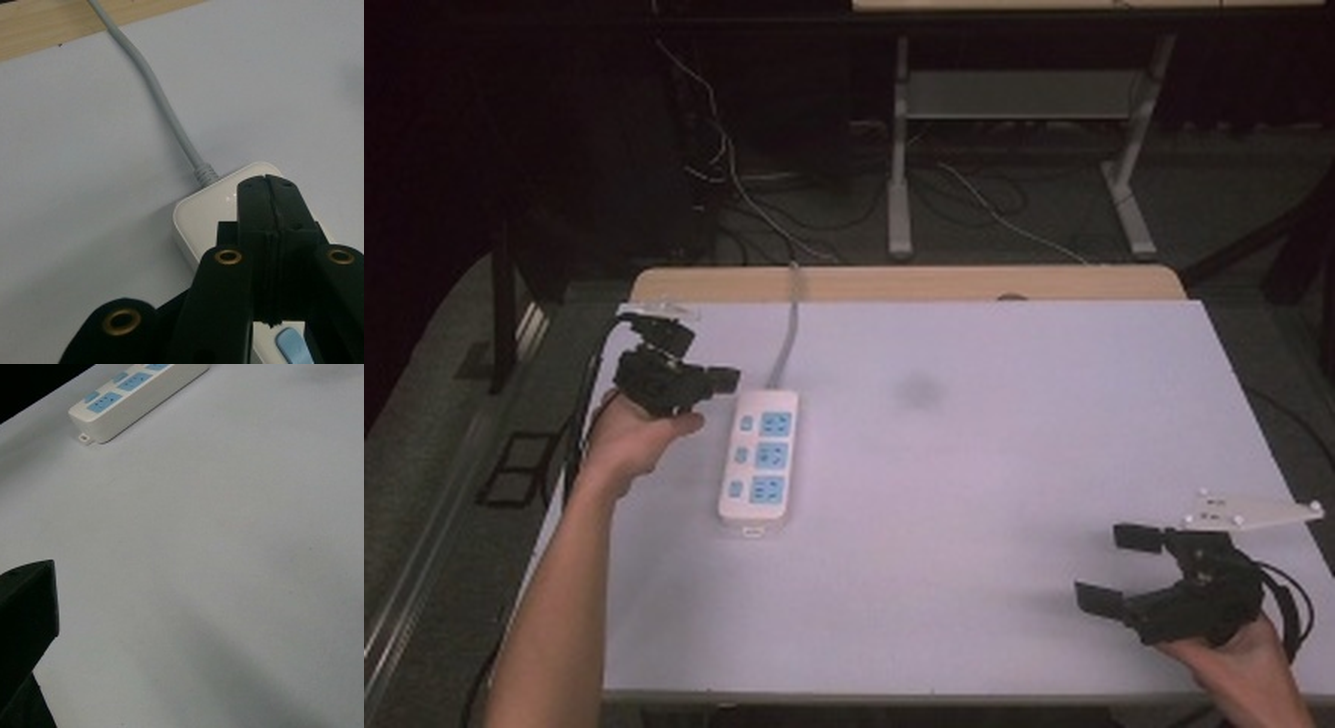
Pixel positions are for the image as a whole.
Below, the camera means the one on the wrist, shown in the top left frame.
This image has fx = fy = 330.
closest to cam between the surface at (128,52) and the surface at (308,175)?
Answer:
The surface at (308,175) is nearer the lens.
Which one's nearer, the surface at (94,260) or the surface at (91,53)?
Answer:
The surface at (94,260), it seems.
Find the distance between the surface at (296,108) and the camera.
Answer:
The depth is 25.1 cm.
Does the gap between the lens and the surface at (270,64) exceed 40 cm? Reply YES or NO.
Answer:
NO
